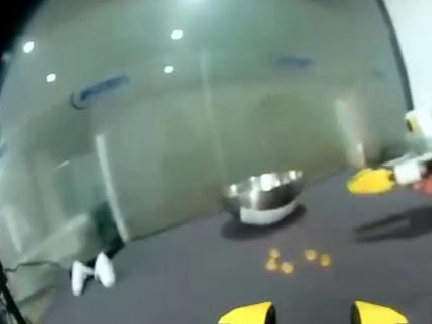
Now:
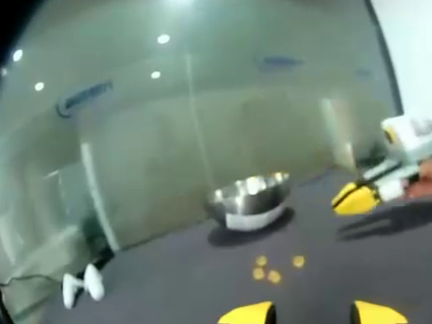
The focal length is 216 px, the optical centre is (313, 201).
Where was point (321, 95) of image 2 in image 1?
[335, 96]
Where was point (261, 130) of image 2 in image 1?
[275, 128]
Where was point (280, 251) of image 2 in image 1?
[292, 245]
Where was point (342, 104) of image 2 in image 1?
[355, 104]
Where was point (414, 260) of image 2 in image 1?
[419, 259]
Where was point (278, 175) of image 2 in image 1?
[291, 172]
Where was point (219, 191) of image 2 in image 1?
[233, 186]
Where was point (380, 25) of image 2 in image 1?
[393, 27]
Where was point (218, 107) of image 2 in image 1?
[233, 103]
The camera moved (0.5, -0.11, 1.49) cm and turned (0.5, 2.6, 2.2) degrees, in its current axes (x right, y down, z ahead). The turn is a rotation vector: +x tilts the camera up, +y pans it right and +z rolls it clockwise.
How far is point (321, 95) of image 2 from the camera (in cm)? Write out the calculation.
Same point in image 1: (335, 96)
Lens distortion: too large to triangulate
Estimated depth ≈ 95.4 cm
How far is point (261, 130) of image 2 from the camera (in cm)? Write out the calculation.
Same point in image 1: (275, 128)
Lens distortion: small
Corrected for the turn = (275, 128) rotated by (-0.5, -2.6, -2.2) degrees = (262, 131)
Disparity in x = 262 - 261 = 1 px, too small to triangulate
Estimated depth ≈ 79.0 cm
